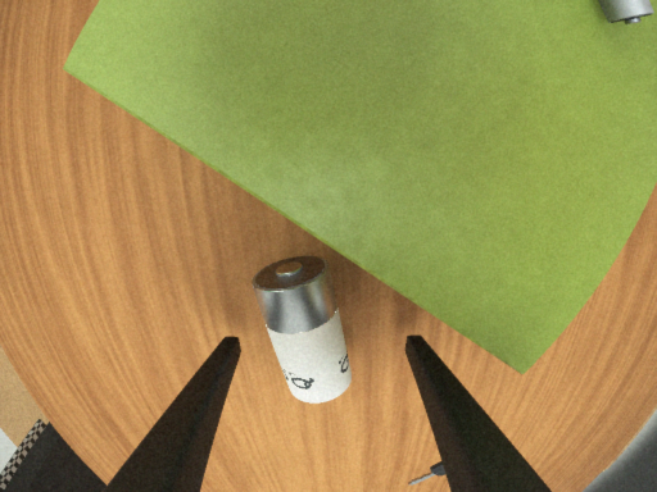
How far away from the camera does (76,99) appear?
8.3 cm

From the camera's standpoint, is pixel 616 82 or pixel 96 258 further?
pixel 96 258

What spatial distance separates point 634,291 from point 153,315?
0.286 meters

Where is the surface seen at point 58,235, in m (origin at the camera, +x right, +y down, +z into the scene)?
(-0.129, -0.005, 0.103)

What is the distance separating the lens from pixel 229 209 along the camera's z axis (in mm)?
103

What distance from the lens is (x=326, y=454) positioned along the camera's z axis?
0.154 m

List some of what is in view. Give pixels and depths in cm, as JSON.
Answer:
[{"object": "key", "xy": [434, 470], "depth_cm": 16.5}, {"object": "battery", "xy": [304, 326], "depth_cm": 8.9}]

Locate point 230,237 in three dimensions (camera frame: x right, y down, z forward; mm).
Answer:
(-36, -3, 106)

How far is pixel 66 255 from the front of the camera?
0.106 meters

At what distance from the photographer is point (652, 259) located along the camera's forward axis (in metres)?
0.118

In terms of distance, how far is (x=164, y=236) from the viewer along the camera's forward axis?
105 mm

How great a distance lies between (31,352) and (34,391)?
0.064 metres

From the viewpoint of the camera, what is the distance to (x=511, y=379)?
139 mm

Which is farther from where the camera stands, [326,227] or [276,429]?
[276,429]

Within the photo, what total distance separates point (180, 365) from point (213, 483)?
0.452 ft

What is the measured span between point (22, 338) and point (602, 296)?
38.1 cm

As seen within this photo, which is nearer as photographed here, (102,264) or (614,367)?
(102,264)

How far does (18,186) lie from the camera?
9.3 centimetres
